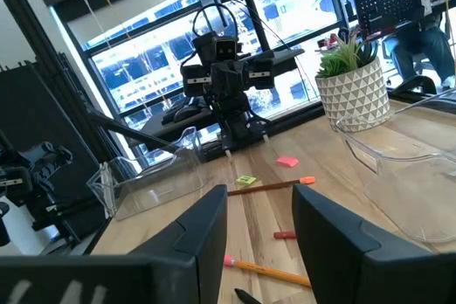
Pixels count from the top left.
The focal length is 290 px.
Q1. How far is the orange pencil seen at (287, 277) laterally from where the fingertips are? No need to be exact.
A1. Right 0.05m

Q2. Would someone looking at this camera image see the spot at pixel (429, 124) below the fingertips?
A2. No

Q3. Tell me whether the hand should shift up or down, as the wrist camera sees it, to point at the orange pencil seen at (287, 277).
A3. Down

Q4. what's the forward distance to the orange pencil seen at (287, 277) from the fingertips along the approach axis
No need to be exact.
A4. 0.15m

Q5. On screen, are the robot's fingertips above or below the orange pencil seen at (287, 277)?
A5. Above

